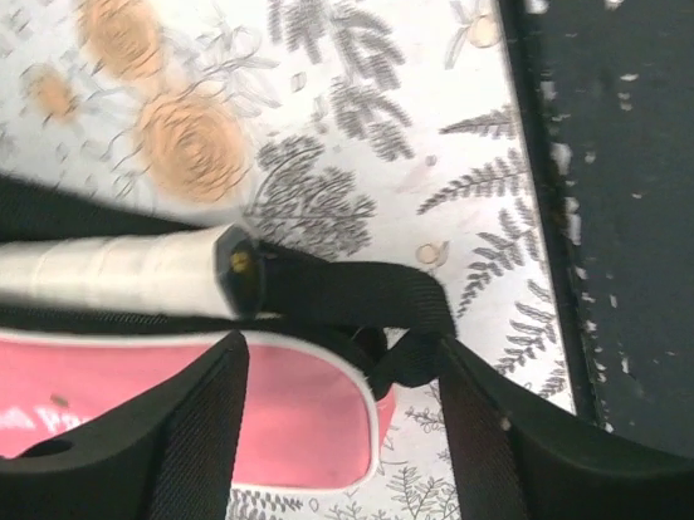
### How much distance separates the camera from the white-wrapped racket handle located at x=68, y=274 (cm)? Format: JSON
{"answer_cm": 18}

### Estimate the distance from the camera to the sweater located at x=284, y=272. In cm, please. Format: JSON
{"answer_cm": null}

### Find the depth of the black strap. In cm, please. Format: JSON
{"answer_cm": 18}

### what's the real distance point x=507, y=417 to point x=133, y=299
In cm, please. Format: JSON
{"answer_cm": 13}

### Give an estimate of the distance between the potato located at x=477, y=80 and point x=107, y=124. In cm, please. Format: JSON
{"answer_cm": null}

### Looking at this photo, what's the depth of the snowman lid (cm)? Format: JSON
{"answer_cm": null}

